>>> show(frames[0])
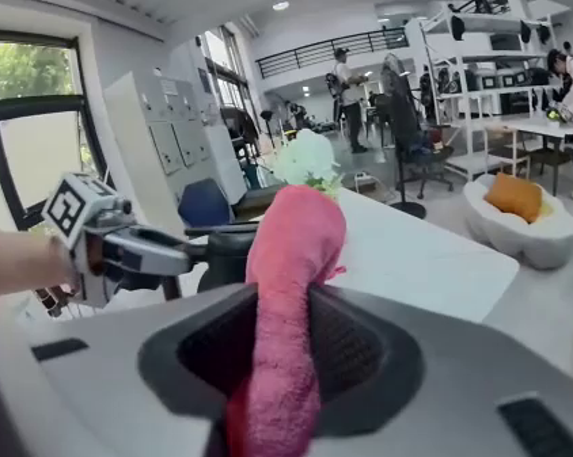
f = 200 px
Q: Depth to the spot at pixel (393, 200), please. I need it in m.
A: Approximately 2.06 m.
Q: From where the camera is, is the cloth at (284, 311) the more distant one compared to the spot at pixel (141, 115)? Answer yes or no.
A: No.
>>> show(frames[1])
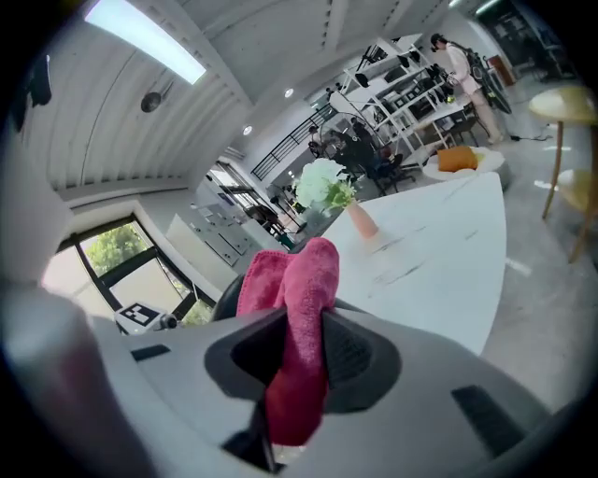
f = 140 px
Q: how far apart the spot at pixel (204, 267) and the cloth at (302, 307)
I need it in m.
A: It comes to 1.87 m.
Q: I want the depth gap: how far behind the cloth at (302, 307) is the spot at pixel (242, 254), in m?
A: Close to 1.70 m.
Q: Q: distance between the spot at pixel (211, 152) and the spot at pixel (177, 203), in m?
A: I'd say 1.11 m.
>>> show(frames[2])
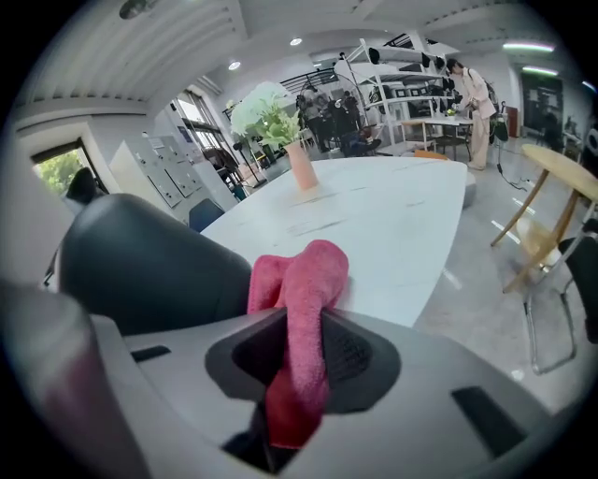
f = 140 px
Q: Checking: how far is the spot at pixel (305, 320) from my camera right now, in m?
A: 0.09 m, roughly.
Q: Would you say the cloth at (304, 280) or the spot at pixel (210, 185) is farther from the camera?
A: The spot at pixel (210, 185) is deeper.
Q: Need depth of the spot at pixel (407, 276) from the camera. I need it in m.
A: Looks like 0.12 m.
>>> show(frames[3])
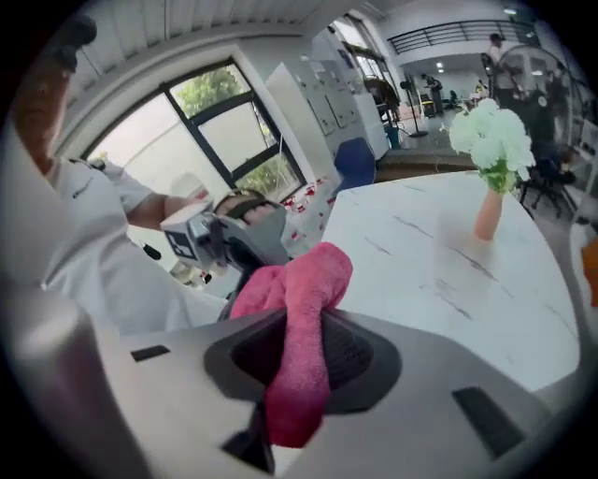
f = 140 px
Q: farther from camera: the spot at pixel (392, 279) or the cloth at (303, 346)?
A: The farther one is the spot at pixel (392, 279).
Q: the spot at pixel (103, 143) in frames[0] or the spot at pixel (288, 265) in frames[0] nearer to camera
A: Going with the spot at pixel (288, 265) in frames[0].
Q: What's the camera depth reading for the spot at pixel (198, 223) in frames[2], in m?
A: The depth is 1.25 m.
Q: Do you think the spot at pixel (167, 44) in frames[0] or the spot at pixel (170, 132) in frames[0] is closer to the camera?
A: the spot at pixel (170, 132) in frames[0]
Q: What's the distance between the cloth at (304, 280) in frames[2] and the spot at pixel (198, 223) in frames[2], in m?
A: Estimated: 1.60 m.
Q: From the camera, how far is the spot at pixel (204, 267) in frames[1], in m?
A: The spot at pixel (204, 267) in frames[1] sits about 1.48 m away.
